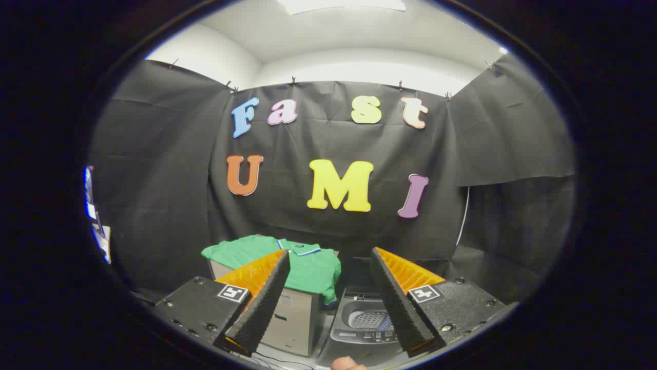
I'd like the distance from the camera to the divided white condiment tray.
I can't spot any divided white condiment tray.
Estimate how far the spot at (x=438, y=259) lies from the green shirt located at (x=307, y=273) in the physical scene.
The distance is about 96.0 centimeters.
